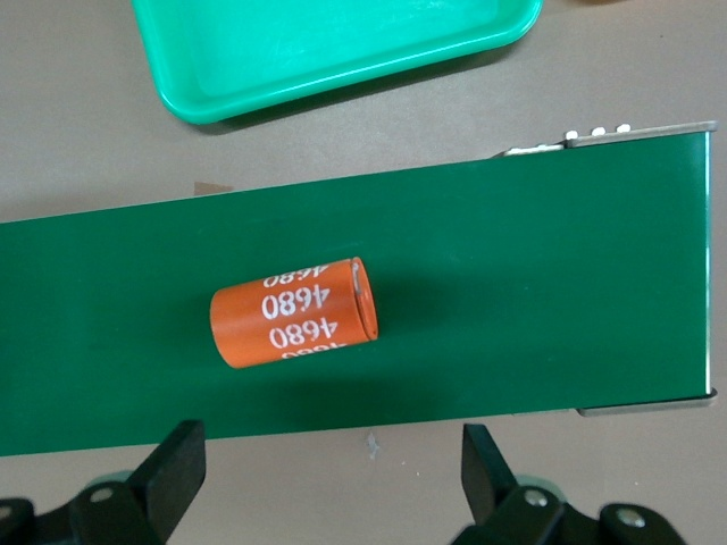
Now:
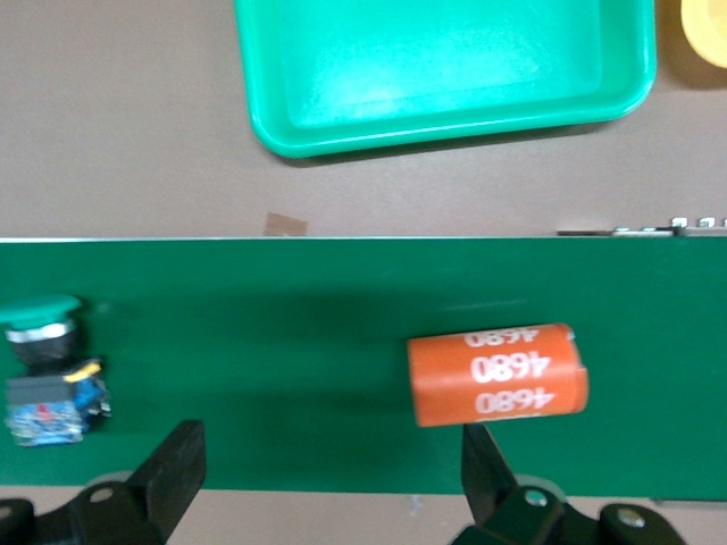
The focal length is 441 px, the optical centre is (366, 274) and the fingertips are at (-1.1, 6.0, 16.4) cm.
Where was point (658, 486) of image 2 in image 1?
[578, 396]
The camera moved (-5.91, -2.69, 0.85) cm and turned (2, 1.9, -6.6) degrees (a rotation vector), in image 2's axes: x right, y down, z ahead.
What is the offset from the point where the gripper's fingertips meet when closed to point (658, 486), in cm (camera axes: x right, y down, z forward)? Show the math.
In image 1: (578, 396)
Lens distortion: small
Corrected for the turn = (578, 396) rotated by (-2, -1.9, 6.6) degrees = (546, 434)
Shift in x = 546 - 658 = -112 px
Pixels from centre = 546 - 366 = 180 px
Depth = (focal length × move right - pixels from centre × move ahead) / shift = (441 × (-5.91) - 180 × 0.85) / (-112) = (-2606.31 - 153) / (-112) = -2759.31 / (-112) = 24.6 cm
Right of the camera ≈ 16.5 cm
Down from the camera ≈ 12.0 cm
Offset = (right, down, depth) - fingertips = (16.5, 12.0, 24.6) - (-1.1, 6.0, 16.4) = (17.6, 6.0, 8.2) cm
Is that point where the fingertips would close? no
